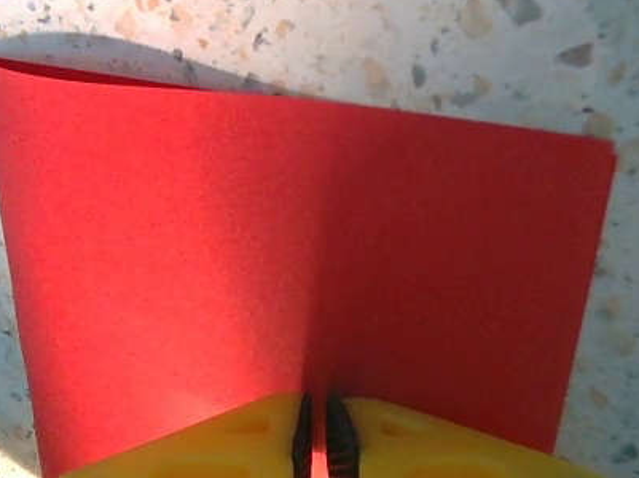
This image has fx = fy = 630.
**Question:** what sideways move puts the gripper in line with the red paper at (220, 249)?
**Answer:** 1.5 cm left.

**Question:** How far must the jaws travel forward to reach the level of the red paper at (220, 249)?
**Answer:** Approx. 0.9 cm.

